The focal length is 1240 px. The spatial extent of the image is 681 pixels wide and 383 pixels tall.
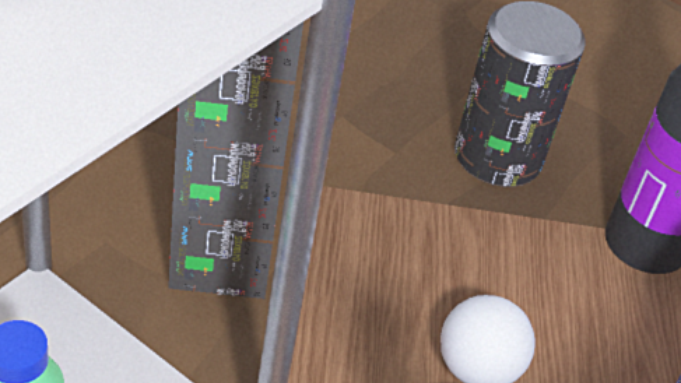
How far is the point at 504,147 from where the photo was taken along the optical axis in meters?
0.862

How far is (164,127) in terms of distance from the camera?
2.922 feet

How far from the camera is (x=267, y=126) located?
2.249 ft

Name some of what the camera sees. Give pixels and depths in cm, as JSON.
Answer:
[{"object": "can", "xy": [518, 92], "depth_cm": 82.7}]

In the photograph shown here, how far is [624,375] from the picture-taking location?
788 mm

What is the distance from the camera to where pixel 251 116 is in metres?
0.681
